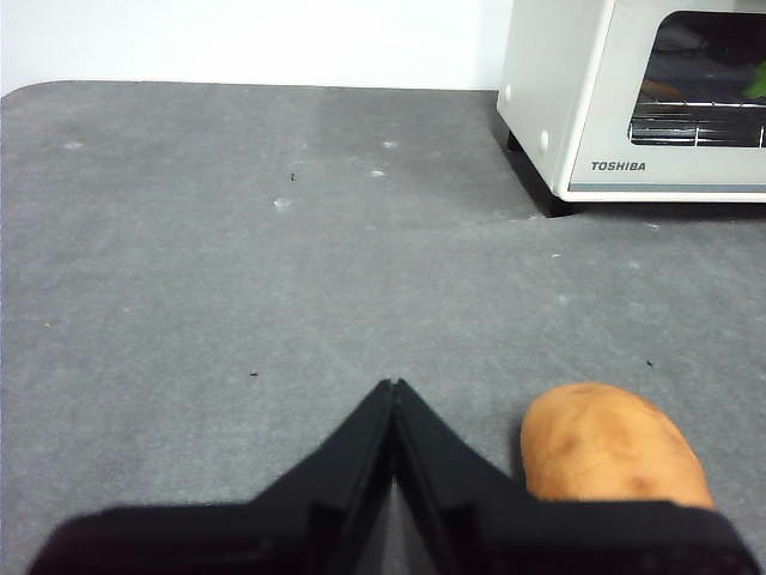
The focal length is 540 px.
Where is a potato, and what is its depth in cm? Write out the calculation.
Location: (596, 443)
Edges: (521, 438), (689, 447)
Span in pixels = √((689 − 521)² + (447 − 438)²) = 168 px
Physical span ≈ 6.1 cm
Distance = focal length × physical span ÷ span in pixels = 540 × 6.1 ÷ 168 = 19.6 cm
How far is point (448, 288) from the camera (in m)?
0.362
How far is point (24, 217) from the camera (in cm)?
40.8
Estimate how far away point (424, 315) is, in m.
0.337
